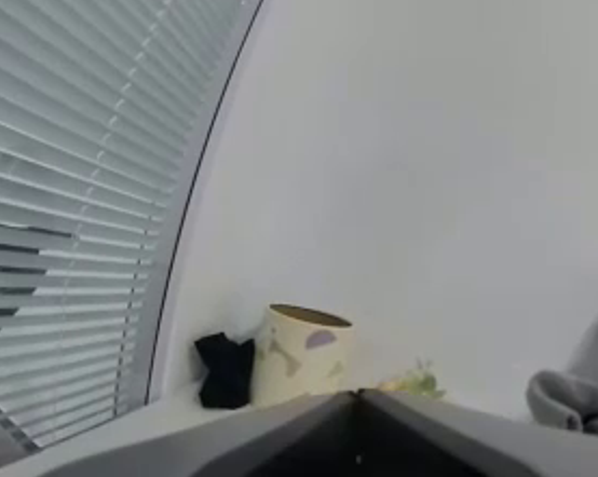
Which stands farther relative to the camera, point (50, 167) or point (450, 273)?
point (450, 273)

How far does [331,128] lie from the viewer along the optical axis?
74.1 centimetres

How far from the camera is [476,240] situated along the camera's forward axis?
62.6cm

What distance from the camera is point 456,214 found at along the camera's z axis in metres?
0.643

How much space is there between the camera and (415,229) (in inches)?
26.34

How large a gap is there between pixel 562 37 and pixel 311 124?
692 mm

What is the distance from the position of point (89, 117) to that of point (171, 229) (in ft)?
0.688

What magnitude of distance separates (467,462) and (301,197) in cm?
70.9

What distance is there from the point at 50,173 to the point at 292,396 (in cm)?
46.8

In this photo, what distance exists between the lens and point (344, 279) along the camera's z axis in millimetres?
708

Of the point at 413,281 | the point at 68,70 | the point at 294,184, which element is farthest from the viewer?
the point at 294,184

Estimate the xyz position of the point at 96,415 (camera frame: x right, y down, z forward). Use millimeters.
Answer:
(-302, 255, 413)

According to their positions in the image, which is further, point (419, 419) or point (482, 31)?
point (482, 31)

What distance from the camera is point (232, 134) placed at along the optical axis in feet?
1.836

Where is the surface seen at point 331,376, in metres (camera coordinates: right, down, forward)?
(0.053, 0.241, 0.539)

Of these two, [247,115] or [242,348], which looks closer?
[247,115]

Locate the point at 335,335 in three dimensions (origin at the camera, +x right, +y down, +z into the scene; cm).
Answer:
(6.0, 16.5, 53.6)

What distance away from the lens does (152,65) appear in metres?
0.394

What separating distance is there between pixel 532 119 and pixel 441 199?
0.294 metres

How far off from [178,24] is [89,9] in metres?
0.144

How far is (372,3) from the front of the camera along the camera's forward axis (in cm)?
74.3

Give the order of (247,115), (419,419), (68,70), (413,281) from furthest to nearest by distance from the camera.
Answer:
(413,281) > (247,115) > (68,70) > (419,419)

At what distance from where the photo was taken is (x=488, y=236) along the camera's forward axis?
618 millimetres
